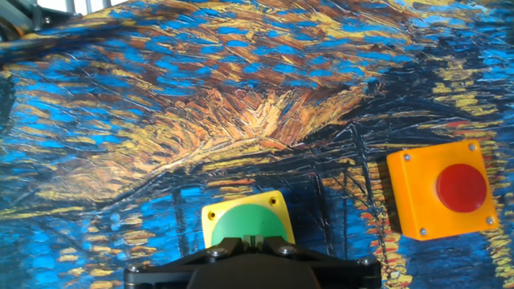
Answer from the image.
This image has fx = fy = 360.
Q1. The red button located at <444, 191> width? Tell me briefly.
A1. Close to 0.040 meters.

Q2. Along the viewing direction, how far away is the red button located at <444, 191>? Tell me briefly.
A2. Approximately 0.289 meters.

